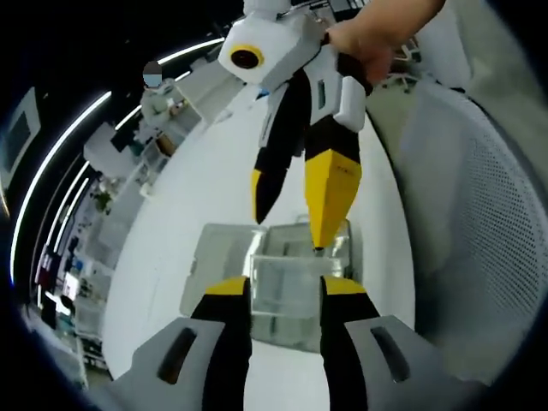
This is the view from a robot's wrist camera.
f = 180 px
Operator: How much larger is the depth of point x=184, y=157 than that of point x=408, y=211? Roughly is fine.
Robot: The extra depth of point x=184, y=157 over point x=408, y=211 is 27 in.
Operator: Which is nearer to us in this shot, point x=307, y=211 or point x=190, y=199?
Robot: Measured from the camera, the closer of point x=307, y=211 and point x=190, y=199 is point x=307, y=211.
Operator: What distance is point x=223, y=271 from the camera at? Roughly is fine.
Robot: From where the picture was taken, point x=223, y=271 is about 10 in away.
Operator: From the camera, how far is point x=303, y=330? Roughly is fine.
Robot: Relative to the camera, point x=303, y=330 sits at a depth of 8 in.
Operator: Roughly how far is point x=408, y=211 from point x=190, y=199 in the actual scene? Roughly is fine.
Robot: Point x=408, y=211 and point x=190, y=199 are 23 in apart.
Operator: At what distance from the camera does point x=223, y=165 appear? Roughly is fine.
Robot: The distance between the lens and point x=223, y=165 is 23 in.
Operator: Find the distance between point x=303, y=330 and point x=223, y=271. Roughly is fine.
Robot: The straight-line distance between point x=303, y=330 and point x=223, y=271 is 6 in.
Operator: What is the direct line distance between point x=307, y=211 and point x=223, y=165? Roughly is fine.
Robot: From point x=307, y=211 to point x=223, y=165 it is 15 in.
